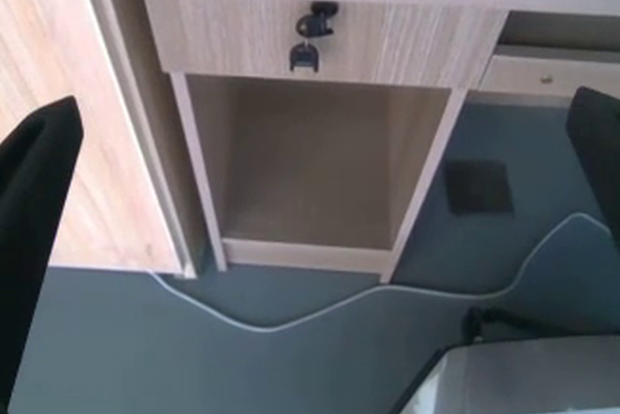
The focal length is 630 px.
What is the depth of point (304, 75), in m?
0.589
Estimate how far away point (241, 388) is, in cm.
100.1
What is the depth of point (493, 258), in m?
1.106
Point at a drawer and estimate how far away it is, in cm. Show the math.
Position in the image: (227, 35)
Edges: (155, 34), (491, 48)
Size in the image = √((491 - 155)² + (48 - 34)²) = 336 px
Physical size ≈ 29.4 cm
Distance = focal length × physical size / size in the image = 630 × 29.4 / 336 = 55.1 cm
